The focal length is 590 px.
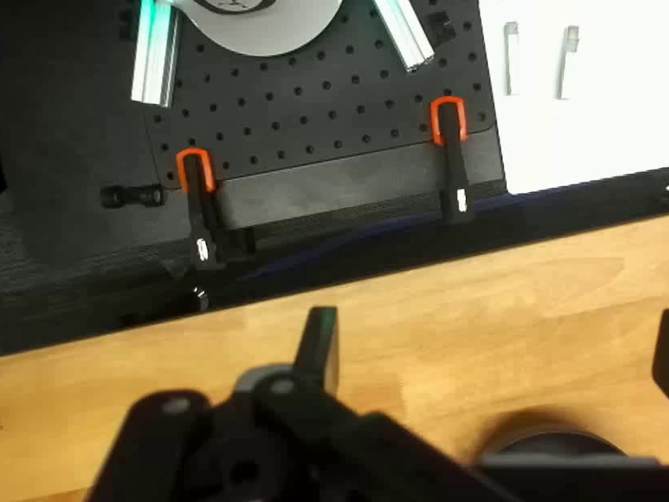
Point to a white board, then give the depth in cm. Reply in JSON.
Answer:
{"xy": [619, 78], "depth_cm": 50.8}

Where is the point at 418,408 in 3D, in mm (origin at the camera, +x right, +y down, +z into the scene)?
(82, 154, 569)

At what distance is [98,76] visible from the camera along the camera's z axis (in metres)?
0.57

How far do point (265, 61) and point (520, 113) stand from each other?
9.19 inches

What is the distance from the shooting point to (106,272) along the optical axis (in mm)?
1542

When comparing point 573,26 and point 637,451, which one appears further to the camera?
point 637,451

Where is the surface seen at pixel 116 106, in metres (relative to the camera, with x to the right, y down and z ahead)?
(-0.200, -0.134, 0.572)

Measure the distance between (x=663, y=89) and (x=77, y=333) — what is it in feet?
4.82

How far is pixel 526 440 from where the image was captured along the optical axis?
20.41 inches

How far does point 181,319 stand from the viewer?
1.950 feet

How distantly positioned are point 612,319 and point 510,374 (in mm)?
109

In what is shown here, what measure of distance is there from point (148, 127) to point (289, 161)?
134 millimetres

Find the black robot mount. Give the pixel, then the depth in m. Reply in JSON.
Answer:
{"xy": [320, 110], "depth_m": 0.543}

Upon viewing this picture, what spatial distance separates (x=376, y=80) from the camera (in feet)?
1.75

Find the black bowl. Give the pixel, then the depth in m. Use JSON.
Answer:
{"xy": [554, 443], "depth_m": 0.523}

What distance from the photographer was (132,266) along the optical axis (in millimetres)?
1530

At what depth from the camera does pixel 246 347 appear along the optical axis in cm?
58.7

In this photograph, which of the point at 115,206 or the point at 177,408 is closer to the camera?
the point at 177,408

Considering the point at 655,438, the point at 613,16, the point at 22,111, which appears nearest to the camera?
the point at 613,16

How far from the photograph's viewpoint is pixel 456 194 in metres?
0.52
